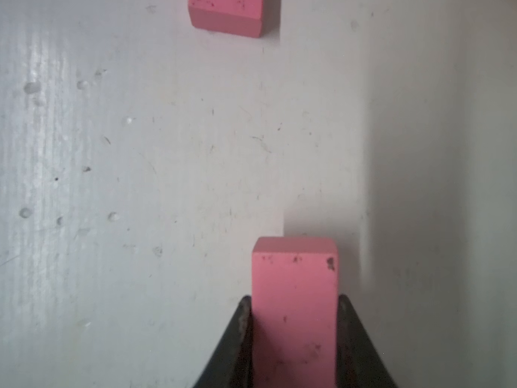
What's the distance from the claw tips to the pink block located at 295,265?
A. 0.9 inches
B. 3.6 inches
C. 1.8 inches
A
